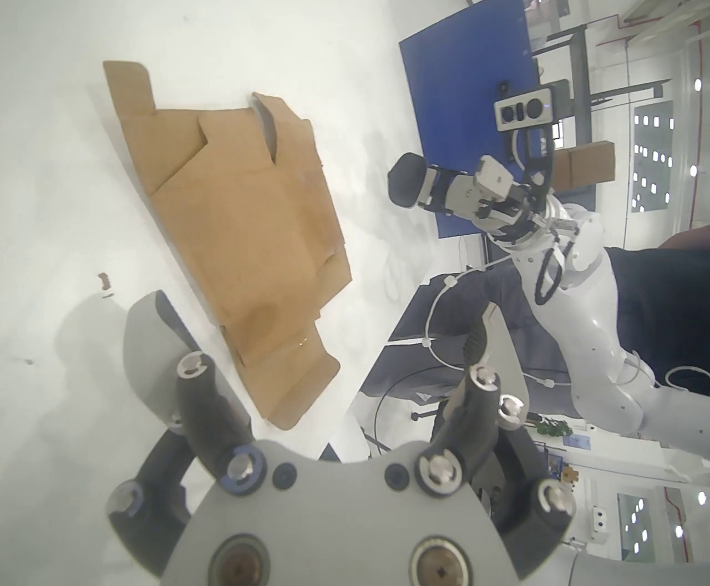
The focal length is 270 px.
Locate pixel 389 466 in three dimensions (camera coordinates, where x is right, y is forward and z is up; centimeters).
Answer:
(1.0, 6.1, -4.1)

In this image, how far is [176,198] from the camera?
0.140 m

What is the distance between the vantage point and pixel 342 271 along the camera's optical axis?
0.271 meters

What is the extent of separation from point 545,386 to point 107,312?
0.802m

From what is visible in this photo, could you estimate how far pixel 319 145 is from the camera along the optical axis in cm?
25.3

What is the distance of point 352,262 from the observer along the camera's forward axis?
0.954 ft

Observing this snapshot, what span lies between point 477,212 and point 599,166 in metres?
0.541

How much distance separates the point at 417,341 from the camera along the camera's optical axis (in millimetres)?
1028

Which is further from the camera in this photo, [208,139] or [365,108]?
[365,108]

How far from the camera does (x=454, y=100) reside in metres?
0.457

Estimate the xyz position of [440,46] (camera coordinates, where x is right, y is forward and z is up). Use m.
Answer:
(0.164, 0.430, 0.422)

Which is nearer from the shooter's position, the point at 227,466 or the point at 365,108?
the point at 227,466

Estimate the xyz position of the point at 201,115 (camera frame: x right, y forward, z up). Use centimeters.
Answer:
(-8.2, 14.5, 10.1)

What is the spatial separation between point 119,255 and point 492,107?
22.72 inches

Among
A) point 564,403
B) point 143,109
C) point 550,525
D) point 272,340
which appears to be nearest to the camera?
point 550,525

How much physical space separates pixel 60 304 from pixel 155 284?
0.129ft

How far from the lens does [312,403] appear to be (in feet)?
0.703

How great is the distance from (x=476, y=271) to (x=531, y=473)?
971mm

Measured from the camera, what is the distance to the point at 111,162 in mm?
124

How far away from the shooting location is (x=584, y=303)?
0.342 metres

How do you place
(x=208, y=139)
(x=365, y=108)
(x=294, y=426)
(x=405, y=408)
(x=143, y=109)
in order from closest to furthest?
(x=143, y=109) < (x=208, y=139) < (x=294, y=426) < (x=365, y=108) < (x=405, y=408)

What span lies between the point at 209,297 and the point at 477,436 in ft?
0.491

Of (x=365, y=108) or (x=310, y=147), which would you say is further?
(x=365, y=108)
